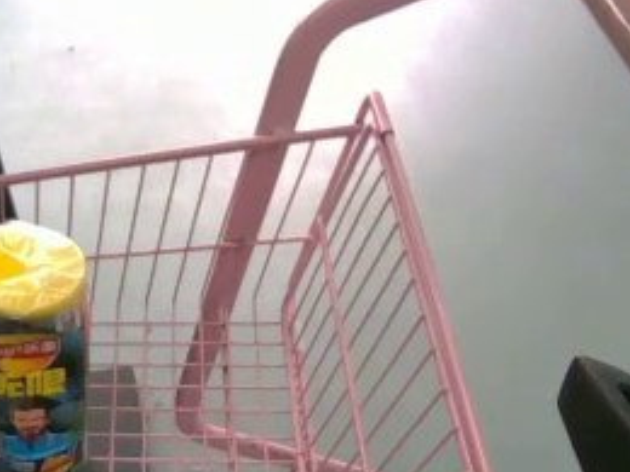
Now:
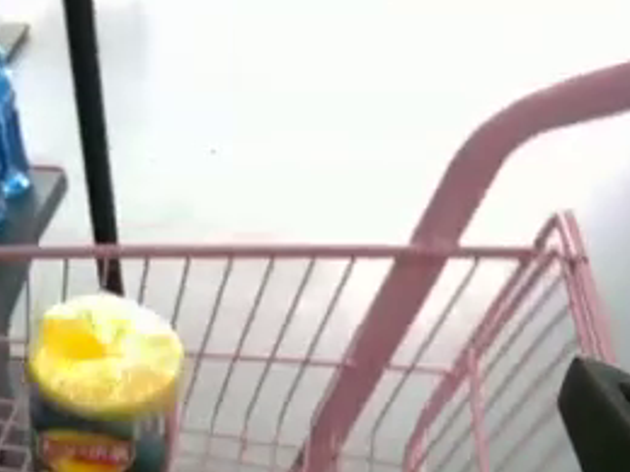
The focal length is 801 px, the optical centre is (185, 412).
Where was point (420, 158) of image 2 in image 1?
[274, 29]
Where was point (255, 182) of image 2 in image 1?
[118, 76]
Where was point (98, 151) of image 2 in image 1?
out of view
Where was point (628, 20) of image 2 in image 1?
out of view
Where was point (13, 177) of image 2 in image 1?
out of view
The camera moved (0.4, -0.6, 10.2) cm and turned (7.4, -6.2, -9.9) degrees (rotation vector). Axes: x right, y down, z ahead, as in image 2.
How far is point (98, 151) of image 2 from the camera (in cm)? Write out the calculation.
Same point in image 1: out of view, so can't triangulate
Depth by eye: about 72.7 cm
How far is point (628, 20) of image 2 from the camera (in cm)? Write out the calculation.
Same point in image 1: out of view, so can't triangulate
Depth by eye: about 273.8 cm
